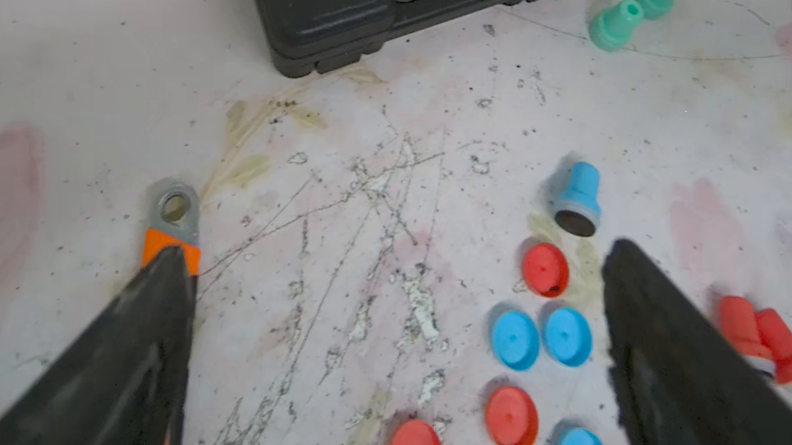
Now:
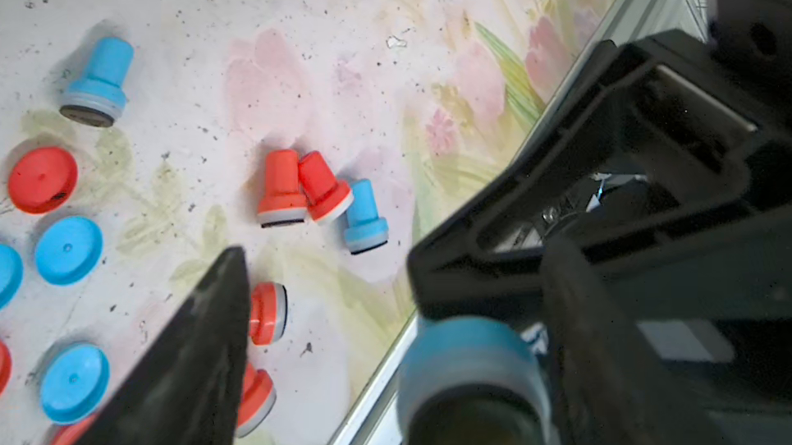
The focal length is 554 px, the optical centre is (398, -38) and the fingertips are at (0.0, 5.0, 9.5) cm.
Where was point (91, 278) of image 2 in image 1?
[584, 370]
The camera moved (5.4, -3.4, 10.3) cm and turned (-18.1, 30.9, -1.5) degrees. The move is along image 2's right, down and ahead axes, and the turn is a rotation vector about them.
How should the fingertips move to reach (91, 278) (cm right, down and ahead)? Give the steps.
In image 1: (584, 370)
Lens distortion: small
Corrected for the turn = (584, 370) rotated by (18.1, -30.9, 1.5) degrees = (263, 138)
Shift in x = 263 - 91 = 172 px
Pixels from centre = 263 - 398 = -135 px
Depth = (focal length * move right - pixels from centre * move ahead) / shift = (554 * 5.4 - (-135) * 10.3) / 172 = (2991.6 - (-1390.5)) / 172 = 4382.1 / 172 = 25.5 cm
Right of the camera ~ -14.1 cm
Down from the camera ~ 13.6 cm
Offset = (right, down, depth) - fingertips = (-14.1, 13.6, 25.5) - (0.0, 5.0, 9.5) = (-14.1, 8.6, 16.0) cm
Between the fingers? no
